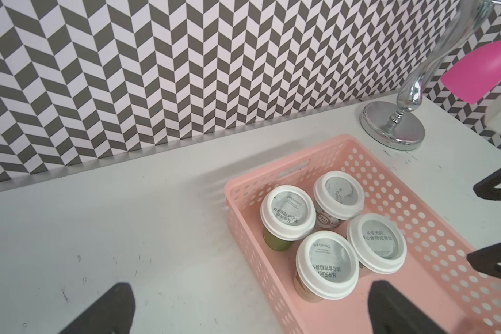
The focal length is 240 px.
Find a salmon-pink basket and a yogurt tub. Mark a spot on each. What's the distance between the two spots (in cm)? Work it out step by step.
Salmon-pink basket: at (477, 307), depth ≈ 31.9 cm
Yogurt tub: at (326, 276), depth ≈ 28.1 cm
Difference in the image plane ≈ 22.0 cm
Depth difference = 31.9 - 28.1 = 3.8 cm
Total distance = sqrt(difference in the image plane^2 + depth difference^2) = sqrt(22.0^2 + 3.8^2) = 22.3 cm
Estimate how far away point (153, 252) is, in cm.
34.5
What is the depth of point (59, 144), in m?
0.40
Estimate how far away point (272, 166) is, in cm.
36.5
